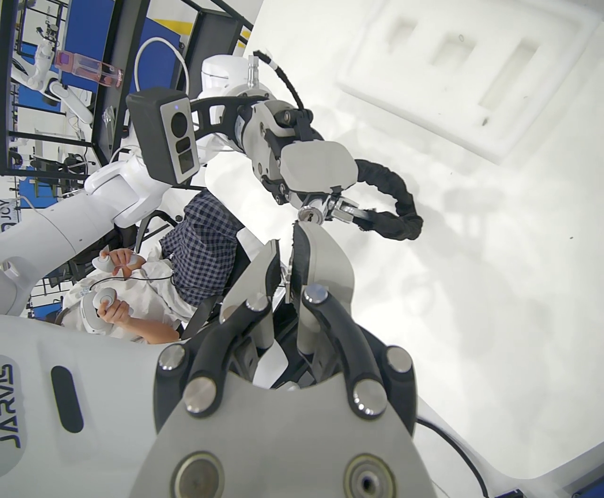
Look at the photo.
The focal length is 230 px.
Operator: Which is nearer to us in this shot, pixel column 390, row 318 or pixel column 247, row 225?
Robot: Pixel column 390, row 318.
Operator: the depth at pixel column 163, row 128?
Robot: About 17.6 cm.
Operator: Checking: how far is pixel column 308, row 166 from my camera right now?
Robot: About 17.8 cm.
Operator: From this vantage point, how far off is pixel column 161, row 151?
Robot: About 18.9 cm.
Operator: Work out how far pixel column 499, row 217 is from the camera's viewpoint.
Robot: About 30.9 cm.
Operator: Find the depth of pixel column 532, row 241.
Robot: About 28.6 cm.
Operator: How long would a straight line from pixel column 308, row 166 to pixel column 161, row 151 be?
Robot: About 12.5 cm.
